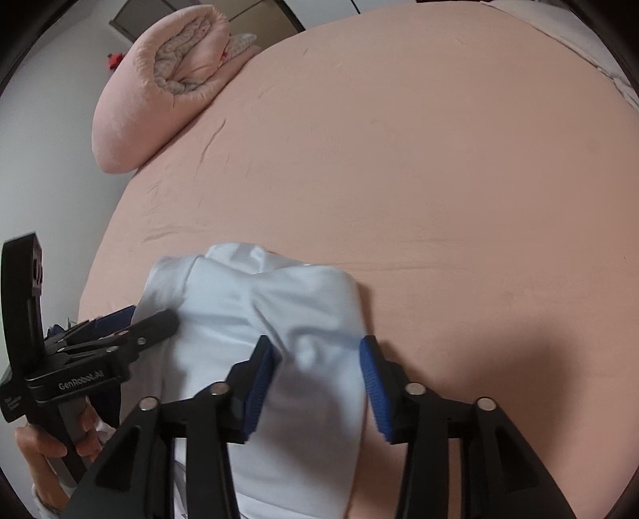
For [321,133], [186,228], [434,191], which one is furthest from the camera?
[186,228]

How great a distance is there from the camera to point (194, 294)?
0.18 m

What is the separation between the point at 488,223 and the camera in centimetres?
12.0

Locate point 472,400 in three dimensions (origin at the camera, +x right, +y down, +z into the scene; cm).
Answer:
(7.5, 5.9, 9.4)

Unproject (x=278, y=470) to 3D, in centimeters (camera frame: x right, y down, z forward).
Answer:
(-2.6, 11.7, 11.8)

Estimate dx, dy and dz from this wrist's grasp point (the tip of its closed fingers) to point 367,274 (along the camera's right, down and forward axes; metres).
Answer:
(0.027, -0.040, 0.018)

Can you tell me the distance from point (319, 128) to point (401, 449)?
0.29m

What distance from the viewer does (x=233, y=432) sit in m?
0.07

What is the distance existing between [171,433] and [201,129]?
0.64 m

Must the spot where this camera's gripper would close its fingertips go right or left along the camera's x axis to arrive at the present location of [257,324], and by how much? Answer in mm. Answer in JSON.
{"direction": "left", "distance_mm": 40}

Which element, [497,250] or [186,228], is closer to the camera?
[497,250]

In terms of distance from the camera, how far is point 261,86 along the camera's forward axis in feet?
1.37

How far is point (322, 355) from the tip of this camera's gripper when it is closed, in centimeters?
0.9

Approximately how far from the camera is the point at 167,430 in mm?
63

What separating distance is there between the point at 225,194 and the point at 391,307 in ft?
0.77

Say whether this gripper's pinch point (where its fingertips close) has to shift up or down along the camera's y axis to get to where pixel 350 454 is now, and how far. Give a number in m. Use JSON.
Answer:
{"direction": "down", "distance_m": 0.062}

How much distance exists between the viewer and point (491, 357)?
98mm

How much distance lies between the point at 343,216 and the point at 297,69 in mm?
442

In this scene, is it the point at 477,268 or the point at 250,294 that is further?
the point at 250,294

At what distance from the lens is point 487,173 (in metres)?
0.13

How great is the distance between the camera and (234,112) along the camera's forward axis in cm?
40.9

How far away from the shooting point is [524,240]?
105 millimetres

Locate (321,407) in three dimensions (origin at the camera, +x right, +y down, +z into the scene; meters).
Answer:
(0.001, 0.072, 0.127)

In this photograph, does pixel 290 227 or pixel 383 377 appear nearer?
pixel 383 377

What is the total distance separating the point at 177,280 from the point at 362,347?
0.556ft

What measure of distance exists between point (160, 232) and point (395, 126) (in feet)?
1.21

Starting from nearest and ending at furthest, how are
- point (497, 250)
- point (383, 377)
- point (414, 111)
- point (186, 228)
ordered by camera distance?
point (383, 377)
point (497, 250)
point (414, 111)
point (186, 228)
